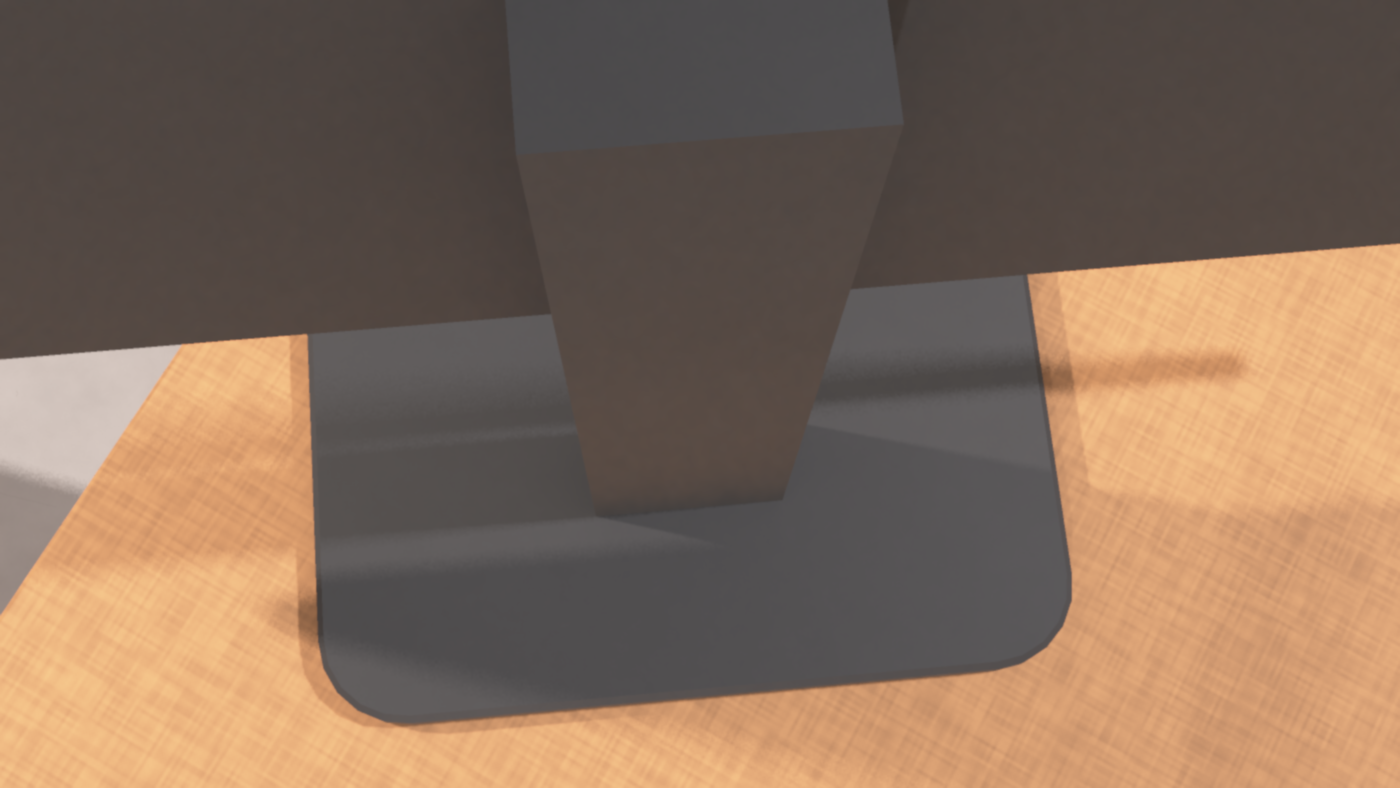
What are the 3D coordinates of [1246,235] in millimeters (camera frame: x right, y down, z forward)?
(124, -36, 389)

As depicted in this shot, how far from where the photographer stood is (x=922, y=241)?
37.3cm

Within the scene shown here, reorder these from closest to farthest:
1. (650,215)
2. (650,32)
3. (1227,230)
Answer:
(650,32)
(650,215)
(1227,230)

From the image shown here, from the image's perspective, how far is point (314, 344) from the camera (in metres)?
0.513

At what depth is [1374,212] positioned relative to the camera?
38.2 centimetres

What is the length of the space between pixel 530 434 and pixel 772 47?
276 millimetres

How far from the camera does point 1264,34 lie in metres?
0.287

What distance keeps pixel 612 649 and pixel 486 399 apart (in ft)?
0.274

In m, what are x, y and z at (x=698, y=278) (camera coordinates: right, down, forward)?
(0.000, -0.020, 0.300)

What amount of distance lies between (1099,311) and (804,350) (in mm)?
208

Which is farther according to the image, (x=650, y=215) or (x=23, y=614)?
(x=23, y=614)

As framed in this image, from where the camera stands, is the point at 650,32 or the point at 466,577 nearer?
the point at 650,32

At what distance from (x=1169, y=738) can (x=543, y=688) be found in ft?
0.598

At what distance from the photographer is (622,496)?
477mm

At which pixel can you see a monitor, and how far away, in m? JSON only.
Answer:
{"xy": [667, 294], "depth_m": 0.307}

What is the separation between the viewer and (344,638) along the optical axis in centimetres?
49.1

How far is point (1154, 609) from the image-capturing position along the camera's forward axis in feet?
1.663

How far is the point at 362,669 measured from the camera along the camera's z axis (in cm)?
48.9
